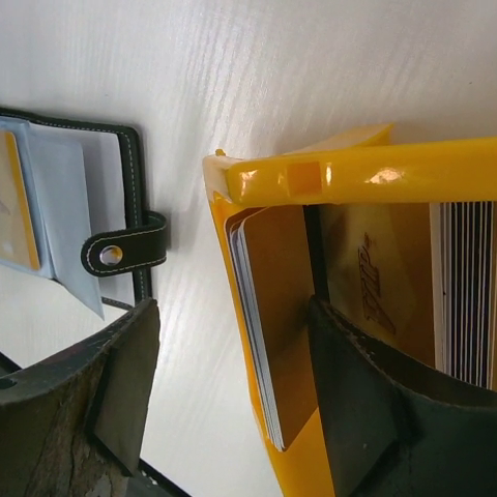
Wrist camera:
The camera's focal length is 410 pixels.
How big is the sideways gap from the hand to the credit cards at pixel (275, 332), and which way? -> 0.013 m right
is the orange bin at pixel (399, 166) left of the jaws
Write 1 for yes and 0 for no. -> 0
